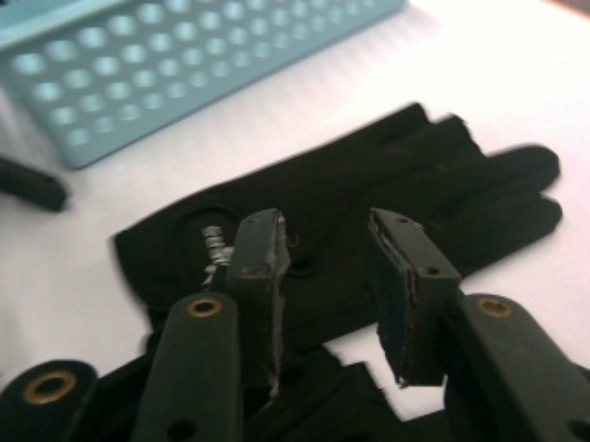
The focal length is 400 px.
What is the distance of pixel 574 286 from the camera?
17.9cm

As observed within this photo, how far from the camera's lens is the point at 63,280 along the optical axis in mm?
193

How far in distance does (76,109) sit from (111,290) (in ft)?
0.313

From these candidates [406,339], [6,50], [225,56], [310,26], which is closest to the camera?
[406,339]

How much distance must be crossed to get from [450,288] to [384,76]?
0.728 feet

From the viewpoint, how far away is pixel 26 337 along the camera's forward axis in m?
0.178

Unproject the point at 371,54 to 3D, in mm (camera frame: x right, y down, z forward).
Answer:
(53, -116, 278)

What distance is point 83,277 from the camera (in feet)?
0.636

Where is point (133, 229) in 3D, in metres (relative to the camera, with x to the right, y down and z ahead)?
(-0.082, 0.004, 0.202)

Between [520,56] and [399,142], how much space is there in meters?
0.125

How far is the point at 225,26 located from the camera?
0.735 ft

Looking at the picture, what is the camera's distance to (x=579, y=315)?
0.172 meters

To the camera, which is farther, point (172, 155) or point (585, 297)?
point (172, 155)

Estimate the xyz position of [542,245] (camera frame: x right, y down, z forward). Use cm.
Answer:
(11.8, 1.2, 19.1)

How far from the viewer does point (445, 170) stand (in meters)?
0.211

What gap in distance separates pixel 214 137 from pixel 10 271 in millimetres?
129

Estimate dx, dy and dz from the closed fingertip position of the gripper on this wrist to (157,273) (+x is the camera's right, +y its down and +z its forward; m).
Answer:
(-0.072, 0.018, 0.075)

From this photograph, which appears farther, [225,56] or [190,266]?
[225,56]

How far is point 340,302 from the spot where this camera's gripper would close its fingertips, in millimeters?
72

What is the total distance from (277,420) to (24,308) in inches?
5.21

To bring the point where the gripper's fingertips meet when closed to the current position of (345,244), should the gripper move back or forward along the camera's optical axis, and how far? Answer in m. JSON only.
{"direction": "forward", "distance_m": 0.081}

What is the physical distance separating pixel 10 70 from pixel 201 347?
7.08 inches

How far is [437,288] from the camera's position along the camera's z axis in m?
0.073

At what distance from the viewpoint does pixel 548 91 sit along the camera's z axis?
0.250 m

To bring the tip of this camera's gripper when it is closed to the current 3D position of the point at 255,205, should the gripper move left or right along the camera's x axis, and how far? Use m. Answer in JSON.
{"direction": "left", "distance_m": 0.028}

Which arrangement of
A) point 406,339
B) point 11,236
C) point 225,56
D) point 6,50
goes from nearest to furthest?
point 406,339
point 6,50
point 11,236
point 225,56
